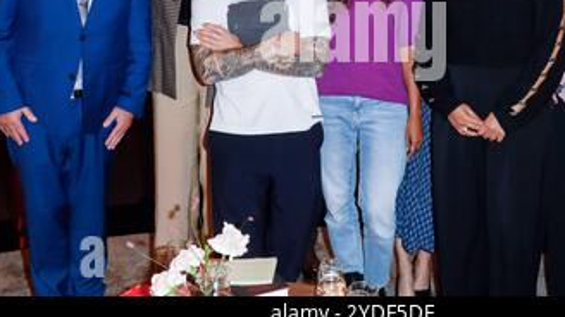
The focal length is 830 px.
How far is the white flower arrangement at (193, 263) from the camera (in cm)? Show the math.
Edges: (150, 295), (248, 235)
Physical size ≈ 27.3 cm
Size in the image = √((248 - 150)² + (295 - 235)²) = 115 px
Distance from the camera = focal length × physical size / size in the image = 830 × 27.3 / 115 = 197.0 cm
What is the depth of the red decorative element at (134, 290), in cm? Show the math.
Edges: (119, 295), (150, 294)
Physical size ≈ 7.7 cm
Size in the image = √((150 - 119)² + (295 - 294)²) = 31 px
Distance from the camera = focal length × physical size / size in the image = 830 × 7.7 / 31 = 206.2 cm
